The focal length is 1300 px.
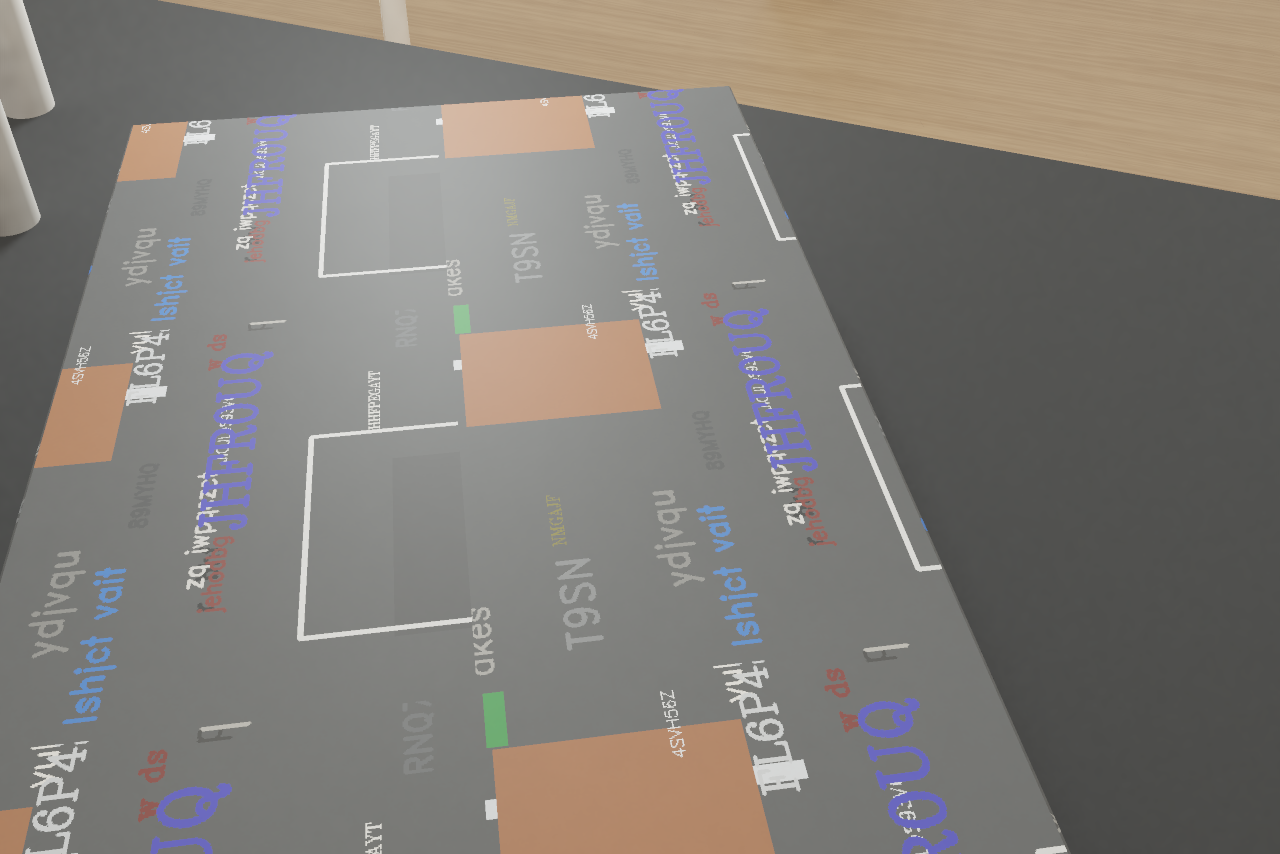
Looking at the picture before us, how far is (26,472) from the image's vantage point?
1.177ft

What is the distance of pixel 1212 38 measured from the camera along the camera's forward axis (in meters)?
2.020

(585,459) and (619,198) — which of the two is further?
(619,198)

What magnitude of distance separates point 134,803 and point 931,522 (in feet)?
0.689

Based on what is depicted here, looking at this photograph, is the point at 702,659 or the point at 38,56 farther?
the point at 38,56

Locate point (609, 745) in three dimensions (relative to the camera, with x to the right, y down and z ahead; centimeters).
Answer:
(-0.5, 5.6, 22.8)

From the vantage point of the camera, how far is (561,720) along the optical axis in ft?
0.760

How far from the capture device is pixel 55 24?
577 millimetres

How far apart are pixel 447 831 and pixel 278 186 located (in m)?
0.217

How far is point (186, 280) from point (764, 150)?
0.787 ft

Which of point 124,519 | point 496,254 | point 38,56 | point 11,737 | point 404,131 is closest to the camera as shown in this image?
point 11,737

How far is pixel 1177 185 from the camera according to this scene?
478 millimetres

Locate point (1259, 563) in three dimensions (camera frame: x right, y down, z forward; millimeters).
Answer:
(160, 35, 335)

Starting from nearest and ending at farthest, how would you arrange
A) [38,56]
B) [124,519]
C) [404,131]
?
1. [124,519]
2. [404,131]
3. [38,56]

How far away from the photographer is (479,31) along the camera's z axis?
2.025 meters

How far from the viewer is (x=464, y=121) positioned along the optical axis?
398 mm

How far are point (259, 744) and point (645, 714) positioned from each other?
0.068 m

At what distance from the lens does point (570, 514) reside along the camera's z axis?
0.888ft

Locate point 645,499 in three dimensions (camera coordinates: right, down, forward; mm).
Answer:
(1, 15, 274)

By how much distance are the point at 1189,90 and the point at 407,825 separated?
6.396 feet

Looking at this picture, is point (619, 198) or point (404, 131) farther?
point (404, 131)

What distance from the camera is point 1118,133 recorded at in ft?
5.871
